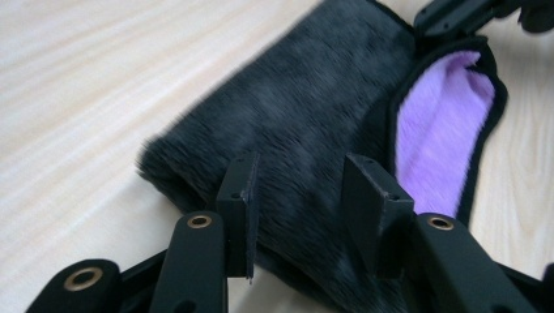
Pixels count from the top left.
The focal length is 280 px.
> If you stretched a string from the cloth at (307, 104) straight to the spot at pixel (77, 224), how long would it be, in m?
0.131 m.
> Which one is more distant from the lens: the spot at pixel (426, 283) or the cloth at (307, 104)?
The cloth at (307, 104).
> How far away does the spot at pixel (123, 107) sit from the point where this was shot, in m?
0.165 m.
> checking depth order, the spot at pixel (77, 224) or the spot at pixel (269, 81) nearer the camera?
The spot at pixel (77, 224).
> Depth of the spot at pixel (284, 159) from the viewer, in m?
0.134 m.
> Who's farther from the camera here, the spot at pixel (58, 140) or the spot at pixel (221, 55)?
The spot at pixel (221, 55).
> distance from the spot at pixel (58, 140) to the spot at pixel (426, 283), in m?
0.175 m.
> What is the direct line distance between the spot at pixel (269, 81) and the spot at pixel (284, 159), in m?
0.060 m.
